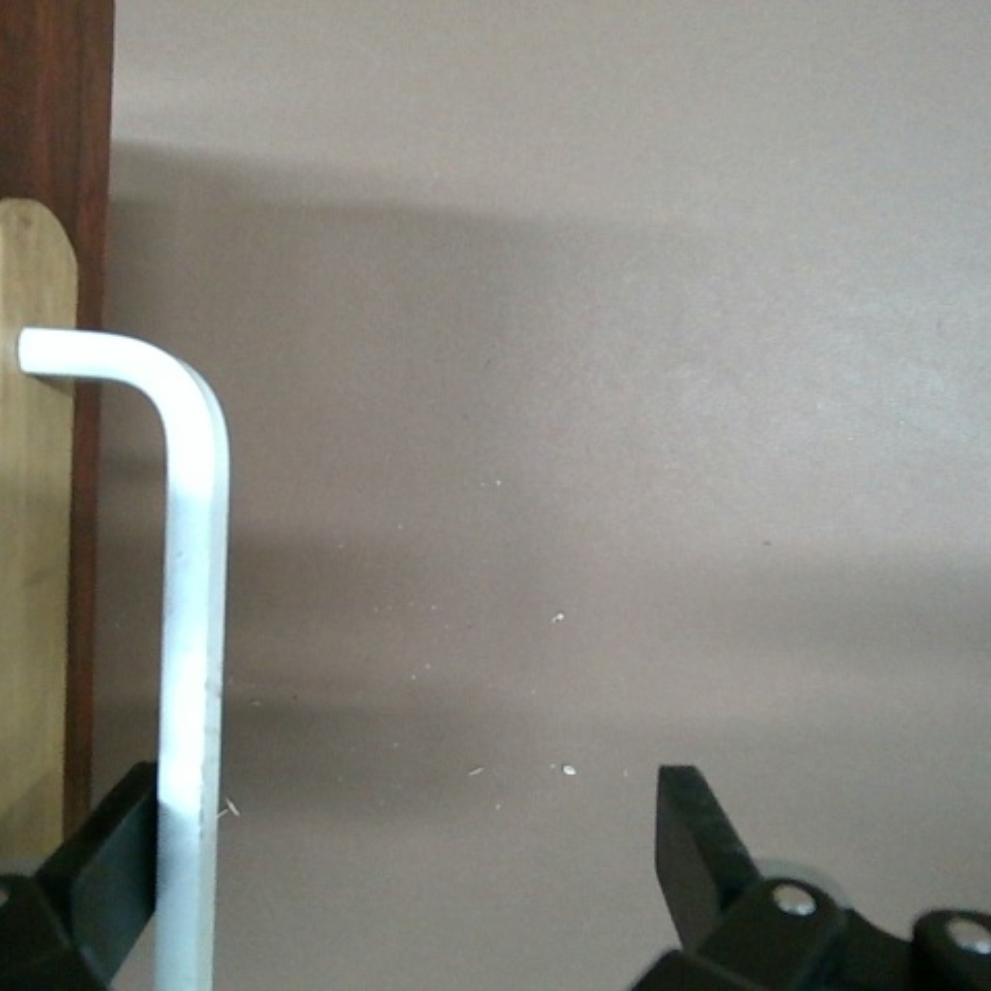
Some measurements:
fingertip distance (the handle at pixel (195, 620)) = 3 in
